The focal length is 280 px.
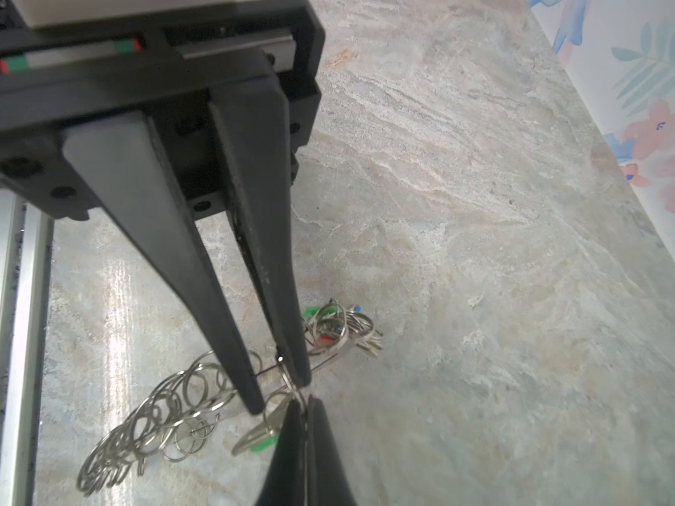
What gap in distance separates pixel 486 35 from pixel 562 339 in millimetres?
441

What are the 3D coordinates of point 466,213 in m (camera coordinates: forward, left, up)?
(0.349, -0.146, 0.043)

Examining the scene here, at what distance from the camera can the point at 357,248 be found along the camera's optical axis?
0.29m

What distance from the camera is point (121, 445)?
0.18 m

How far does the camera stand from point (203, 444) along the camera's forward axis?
0.652 ft

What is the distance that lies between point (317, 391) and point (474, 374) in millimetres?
153

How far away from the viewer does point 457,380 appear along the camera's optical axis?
0.914 feet

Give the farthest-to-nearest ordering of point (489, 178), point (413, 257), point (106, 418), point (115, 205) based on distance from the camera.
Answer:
point (489, 178)
point (413, 257)
point (106, 418)
point (115, 205)

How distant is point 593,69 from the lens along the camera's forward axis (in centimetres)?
50.8

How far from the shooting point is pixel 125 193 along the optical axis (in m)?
0.06

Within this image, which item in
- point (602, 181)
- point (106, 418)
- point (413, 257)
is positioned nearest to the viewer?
point (106, 418)

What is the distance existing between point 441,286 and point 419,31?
0.37 metres

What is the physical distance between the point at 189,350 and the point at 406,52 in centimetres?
44.4

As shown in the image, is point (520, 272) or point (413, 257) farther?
point (520, 272)

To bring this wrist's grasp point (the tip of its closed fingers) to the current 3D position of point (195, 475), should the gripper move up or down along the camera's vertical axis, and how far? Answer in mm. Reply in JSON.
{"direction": "down", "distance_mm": 97}

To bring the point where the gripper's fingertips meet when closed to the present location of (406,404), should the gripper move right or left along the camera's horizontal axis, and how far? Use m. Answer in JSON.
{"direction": "right", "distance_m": 0.070}

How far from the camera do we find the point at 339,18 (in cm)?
39.8

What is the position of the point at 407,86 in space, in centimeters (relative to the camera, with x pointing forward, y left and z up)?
(39.1, -8.9, 20.8)

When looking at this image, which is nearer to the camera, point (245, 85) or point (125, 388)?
point (245, 85)

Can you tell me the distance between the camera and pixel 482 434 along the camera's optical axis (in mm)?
270

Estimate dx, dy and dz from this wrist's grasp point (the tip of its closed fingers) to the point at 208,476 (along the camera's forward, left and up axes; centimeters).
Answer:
(10.0, 8.0, -9.9)

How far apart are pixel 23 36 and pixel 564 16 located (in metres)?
0.74

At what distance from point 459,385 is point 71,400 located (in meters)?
0.31

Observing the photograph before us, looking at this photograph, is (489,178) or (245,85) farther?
(489,178)

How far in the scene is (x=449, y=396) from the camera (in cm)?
27.1

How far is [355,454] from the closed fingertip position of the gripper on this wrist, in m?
0.17

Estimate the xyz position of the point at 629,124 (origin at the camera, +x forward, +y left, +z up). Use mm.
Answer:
(479, -428, 179)
